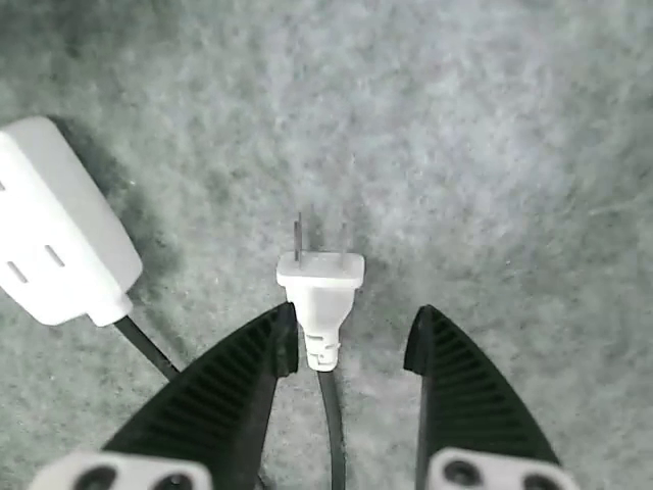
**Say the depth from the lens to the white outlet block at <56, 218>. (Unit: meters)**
The white outlet block at <56, 218> has a depth from the camera of 0.118 meters.

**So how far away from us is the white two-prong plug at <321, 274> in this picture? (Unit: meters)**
In this image, the depth of the white two-prong plug at <321, 274> is roughly 0.137 meters.

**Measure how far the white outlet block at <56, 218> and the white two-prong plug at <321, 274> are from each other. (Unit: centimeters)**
The straight-line distance between the white outlet block at <56, 218> and the white two-prong plug at <321, 274> is 7.2 centimeters.

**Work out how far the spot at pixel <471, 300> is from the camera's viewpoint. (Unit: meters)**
The estimated depth of the spot at pixel <471, 300> from the camera is 0.150 meters.

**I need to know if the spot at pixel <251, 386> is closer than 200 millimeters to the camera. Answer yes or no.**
Yes.

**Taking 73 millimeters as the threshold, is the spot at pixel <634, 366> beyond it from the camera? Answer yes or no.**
Yes.

